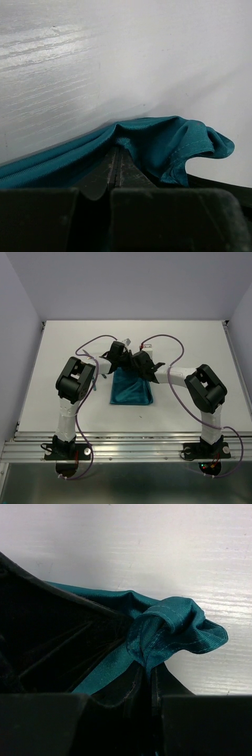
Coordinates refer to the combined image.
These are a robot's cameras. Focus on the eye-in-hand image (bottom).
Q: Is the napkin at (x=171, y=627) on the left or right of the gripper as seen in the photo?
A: right
